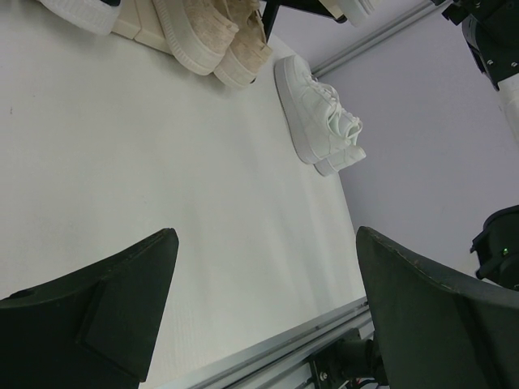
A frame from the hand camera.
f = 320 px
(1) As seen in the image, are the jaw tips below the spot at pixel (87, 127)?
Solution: yes
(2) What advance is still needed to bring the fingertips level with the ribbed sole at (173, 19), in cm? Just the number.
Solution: 37.8
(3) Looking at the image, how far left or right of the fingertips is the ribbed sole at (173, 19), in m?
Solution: 0.128 to the left
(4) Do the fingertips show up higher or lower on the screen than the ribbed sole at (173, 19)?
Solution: lower
